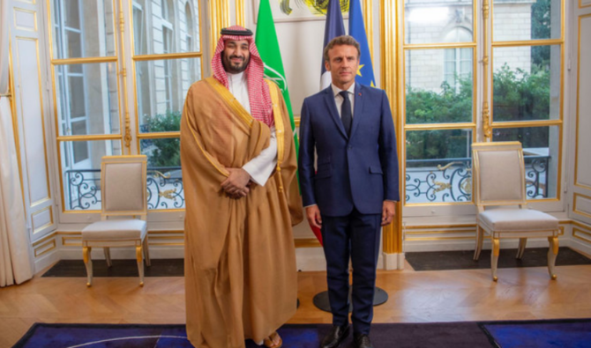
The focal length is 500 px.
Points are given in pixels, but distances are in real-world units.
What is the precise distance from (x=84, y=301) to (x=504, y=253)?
3403mm

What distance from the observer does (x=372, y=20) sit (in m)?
3.84

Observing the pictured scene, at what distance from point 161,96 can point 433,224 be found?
267 cm

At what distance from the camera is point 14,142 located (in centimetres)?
392

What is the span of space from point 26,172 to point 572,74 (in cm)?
472

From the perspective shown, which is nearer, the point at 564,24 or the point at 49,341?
the point at 49,341

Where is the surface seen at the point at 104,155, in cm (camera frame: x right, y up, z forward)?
(-173, 17, 449)

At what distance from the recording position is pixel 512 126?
14.4ft

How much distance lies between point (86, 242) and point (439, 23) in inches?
135

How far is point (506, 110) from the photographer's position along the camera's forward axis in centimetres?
440

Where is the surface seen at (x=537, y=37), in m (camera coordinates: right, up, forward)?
(2.12, 1.20, 4.35)

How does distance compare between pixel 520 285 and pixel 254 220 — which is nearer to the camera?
pixel 254 220

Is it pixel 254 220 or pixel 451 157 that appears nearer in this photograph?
pixel 254 220

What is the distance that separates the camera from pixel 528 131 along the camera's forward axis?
4.43m

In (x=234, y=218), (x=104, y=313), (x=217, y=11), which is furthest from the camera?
(x=217, y=11)

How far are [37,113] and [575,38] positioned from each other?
4.66m

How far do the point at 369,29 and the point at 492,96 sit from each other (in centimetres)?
136

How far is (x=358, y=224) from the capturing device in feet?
8.53

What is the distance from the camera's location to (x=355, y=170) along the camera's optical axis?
2.53m

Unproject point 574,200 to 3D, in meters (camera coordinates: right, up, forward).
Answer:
(2.47, -0.23, 4.38)

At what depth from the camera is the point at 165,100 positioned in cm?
439

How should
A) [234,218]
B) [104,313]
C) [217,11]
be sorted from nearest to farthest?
[234,218]
[104,313]
[217,11]

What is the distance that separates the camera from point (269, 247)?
2.65 metres
